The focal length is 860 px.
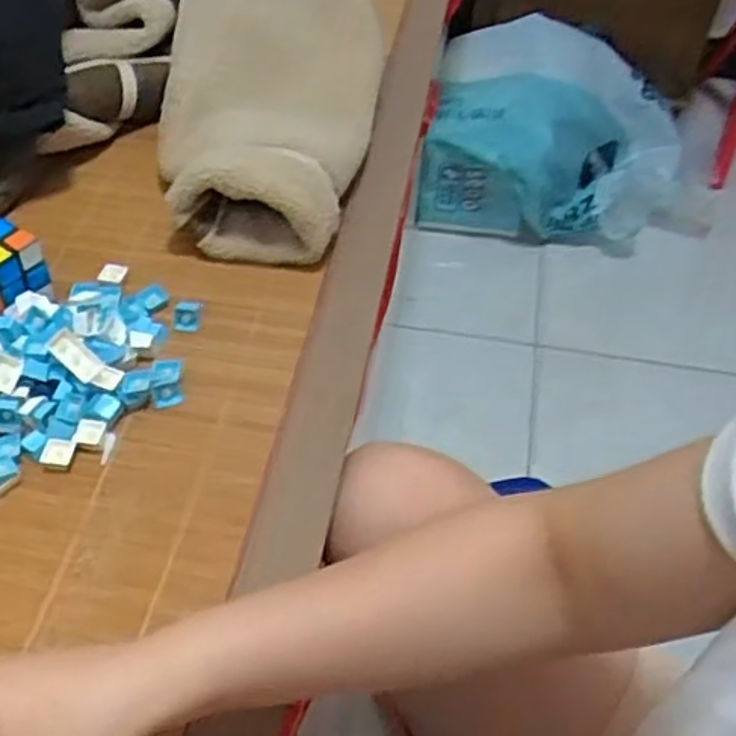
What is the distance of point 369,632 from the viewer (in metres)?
0.396

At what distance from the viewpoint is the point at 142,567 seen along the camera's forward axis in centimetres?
49.2

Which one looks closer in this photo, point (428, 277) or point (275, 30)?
point (275, 30)

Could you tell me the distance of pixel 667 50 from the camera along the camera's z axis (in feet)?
5.099

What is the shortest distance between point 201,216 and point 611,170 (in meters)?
1.035

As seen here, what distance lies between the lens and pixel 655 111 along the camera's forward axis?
1.533m

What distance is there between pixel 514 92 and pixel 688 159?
375mm

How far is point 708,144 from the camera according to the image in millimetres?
1599

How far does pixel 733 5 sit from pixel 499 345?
76.7 cm

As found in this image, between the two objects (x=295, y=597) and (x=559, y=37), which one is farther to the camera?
(x=559, y=37)

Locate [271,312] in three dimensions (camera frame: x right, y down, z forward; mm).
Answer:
(-72, -42, 637)

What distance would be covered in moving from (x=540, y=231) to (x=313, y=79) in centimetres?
71.1

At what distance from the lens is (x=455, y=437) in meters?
1.264

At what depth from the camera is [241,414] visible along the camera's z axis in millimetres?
567

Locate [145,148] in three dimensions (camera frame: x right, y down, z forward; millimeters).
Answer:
(-202, -199, 769)

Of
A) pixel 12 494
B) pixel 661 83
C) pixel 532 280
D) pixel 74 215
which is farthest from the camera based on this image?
pixel 661 83

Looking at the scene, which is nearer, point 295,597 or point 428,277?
point 295,597

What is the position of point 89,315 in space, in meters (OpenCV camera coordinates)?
(-0.193, -0.037, 0.584)

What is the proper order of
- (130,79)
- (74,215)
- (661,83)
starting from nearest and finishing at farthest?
(74,215), (130,79), (661,83)

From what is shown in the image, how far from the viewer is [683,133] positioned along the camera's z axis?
1.587 metres

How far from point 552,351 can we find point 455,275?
0.206 meters

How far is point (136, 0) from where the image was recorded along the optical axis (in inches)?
31.56

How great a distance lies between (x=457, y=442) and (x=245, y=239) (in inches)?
26.77
